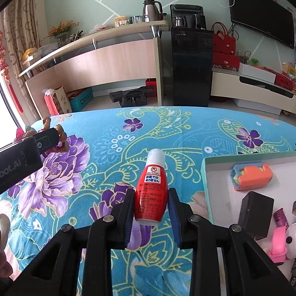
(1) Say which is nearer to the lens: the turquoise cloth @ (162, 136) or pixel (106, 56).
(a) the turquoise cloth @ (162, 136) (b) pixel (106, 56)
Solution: a
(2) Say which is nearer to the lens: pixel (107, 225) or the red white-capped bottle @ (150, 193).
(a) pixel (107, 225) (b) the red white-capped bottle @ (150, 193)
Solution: a
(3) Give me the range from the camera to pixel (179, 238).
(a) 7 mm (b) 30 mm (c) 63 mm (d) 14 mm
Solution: c
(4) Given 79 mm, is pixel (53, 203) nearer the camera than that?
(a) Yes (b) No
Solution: b
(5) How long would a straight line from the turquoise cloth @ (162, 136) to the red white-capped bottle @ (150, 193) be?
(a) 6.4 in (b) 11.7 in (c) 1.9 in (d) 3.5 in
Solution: a
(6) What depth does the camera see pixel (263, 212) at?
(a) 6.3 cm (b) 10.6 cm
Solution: b
